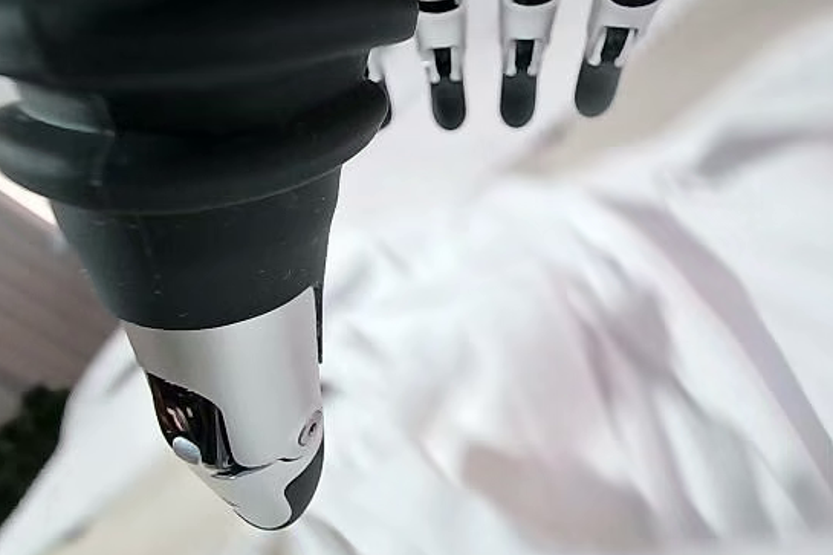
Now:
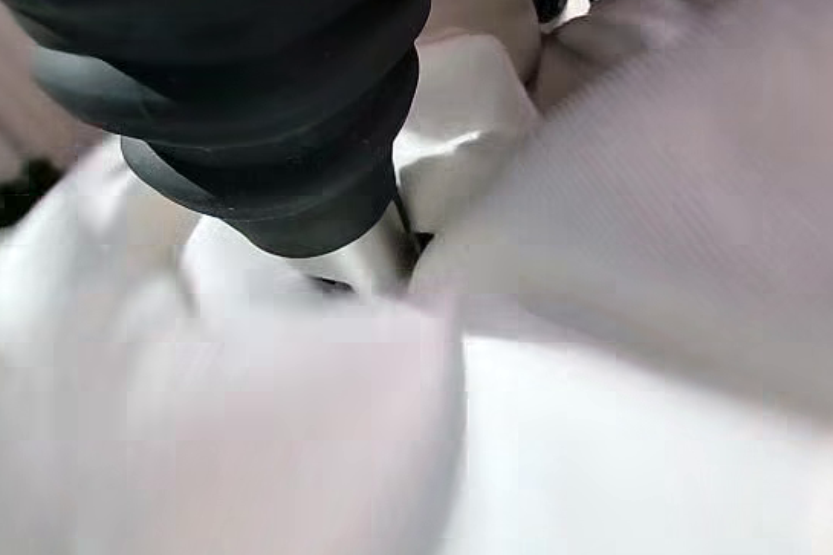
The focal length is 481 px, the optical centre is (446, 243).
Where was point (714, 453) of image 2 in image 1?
out of view
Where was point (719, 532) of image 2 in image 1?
out of view
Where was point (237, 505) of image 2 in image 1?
out of view
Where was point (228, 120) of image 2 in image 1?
on the gripper
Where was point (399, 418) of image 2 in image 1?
out of view
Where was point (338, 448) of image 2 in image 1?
out of view
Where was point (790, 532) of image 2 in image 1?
out of view
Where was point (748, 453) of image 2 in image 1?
out of view
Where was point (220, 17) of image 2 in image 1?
on the gripper
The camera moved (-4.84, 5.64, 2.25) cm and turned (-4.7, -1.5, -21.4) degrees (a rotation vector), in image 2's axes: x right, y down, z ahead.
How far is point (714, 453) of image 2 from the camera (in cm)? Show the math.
In image 1: out of view, so can't triangulate
Depth ≈ 8.7 cm
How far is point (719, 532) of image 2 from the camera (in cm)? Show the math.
In image 1: out of view, so can't triangulate
Depth ≈ 8.3 cm
